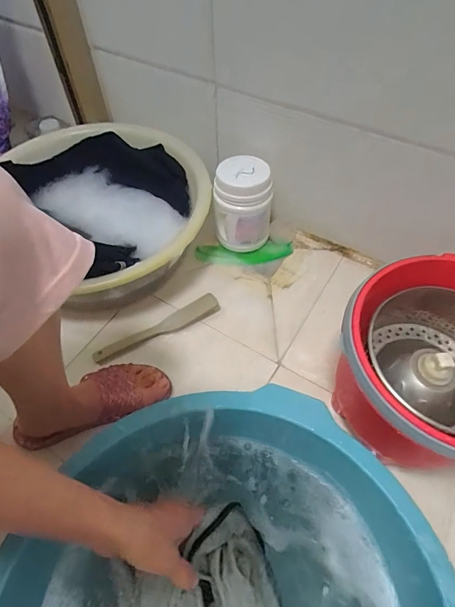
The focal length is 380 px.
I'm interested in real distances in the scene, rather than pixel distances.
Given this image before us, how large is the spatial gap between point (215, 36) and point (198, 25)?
40 millimetres

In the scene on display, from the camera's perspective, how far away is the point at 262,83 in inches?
22.21

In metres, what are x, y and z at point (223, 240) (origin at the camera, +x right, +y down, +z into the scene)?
(-0.008, -0.128, 0.766)

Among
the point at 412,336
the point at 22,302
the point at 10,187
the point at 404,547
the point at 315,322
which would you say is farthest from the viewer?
the point at 315,322

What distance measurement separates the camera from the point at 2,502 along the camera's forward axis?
0.922 ft

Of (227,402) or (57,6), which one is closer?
(227,402)

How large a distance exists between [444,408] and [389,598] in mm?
214

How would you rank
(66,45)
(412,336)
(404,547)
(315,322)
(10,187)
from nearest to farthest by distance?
(10,187)
(404,547)
(412,336)
(315,322)
(66,45)

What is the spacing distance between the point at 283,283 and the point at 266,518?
1.454 ft

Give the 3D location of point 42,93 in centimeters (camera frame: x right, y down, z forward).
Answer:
(-44.9, -50.9, 91.1)

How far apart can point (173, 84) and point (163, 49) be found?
0.058 m

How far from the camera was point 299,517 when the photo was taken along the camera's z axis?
1.290ft

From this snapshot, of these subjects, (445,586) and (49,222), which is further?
(445,586)

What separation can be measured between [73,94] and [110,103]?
7.7 centimetres

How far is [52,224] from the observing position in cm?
27.8

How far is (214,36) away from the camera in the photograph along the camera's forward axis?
57.1 cm

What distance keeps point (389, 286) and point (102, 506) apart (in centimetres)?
40.5

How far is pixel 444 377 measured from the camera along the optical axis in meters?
0.462

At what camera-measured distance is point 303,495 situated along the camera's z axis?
0.419m

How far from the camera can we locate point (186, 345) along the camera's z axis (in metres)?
0.654

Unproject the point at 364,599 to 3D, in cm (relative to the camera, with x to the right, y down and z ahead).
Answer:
(13.1, 28.1, 35.9)

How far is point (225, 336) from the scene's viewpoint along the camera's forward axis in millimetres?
668

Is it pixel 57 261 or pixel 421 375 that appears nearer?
pixel 57 261
